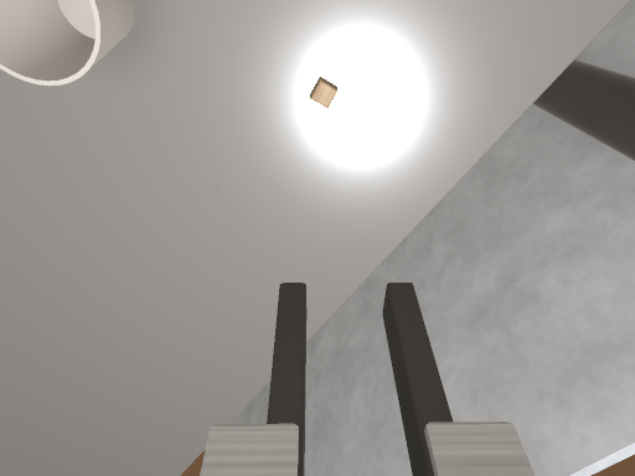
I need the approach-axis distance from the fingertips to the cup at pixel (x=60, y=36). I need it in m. 0.246 metres
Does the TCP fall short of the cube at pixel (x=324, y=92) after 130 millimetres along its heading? yes
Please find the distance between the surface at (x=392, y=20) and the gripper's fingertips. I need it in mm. 284 millimetres
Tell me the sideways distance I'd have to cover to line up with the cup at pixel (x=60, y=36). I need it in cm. 20.1 centimetres to the left
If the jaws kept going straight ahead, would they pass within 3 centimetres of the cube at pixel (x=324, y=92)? yes
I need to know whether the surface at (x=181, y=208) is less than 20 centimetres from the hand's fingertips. no
